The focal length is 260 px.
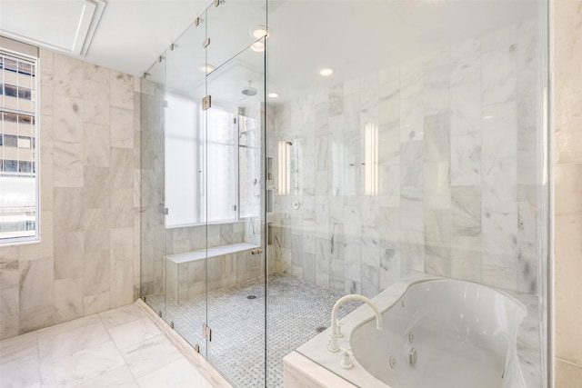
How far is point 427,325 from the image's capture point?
6.56 feet

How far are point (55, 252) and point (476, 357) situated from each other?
3.69 m

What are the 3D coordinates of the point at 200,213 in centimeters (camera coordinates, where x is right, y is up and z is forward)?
(-92, -19, 260)

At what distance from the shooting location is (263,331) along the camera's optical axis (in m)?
1.97

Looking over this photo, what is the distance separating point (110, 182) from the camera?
2.83 meters

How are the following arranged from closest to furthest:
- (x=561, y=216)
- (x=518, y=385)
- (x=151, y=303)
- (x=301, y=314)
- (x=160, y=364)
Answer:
1. (x=561, y=216)
2. (x=518, y=385)
3. (x=160, y=364)
4. (x=301, y=314)
5. (x=151, y=303)

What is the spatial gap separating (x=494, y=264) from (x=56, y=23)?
394cm

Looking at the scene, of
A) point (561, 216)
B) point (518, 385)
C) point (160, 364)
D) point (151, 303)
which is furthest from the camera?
point (151, 303)

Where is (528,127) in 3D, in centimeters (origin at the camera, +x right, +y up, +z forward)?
(163, 46, 175)

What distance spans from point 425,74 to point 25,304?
423 cm

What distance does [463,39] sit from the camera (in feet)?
6.88

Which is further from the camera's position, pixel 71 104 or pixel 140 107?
pixel 140 107

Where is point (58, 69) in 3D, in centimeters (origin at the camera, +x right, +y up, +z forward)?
(-228, 123, 252)

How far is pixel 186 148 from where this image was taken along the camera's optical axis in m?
2.69

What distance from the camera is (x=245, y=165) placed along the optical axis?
2350 millimetres

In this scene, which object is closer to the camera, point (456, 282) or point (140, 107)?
point (456, 282)

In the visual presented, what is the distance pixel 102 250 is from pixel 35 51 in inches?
79.2

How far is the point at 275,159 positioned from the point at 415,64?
1.58 m

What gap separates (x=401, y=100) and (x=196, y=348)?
2.85 m

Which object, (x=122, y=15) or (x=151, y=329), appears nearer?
(x=122, y=15)

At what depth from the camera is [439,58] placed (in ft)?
7.37

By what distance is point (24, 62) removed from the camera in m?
2.40

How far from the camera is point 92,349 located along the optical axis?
211 cm
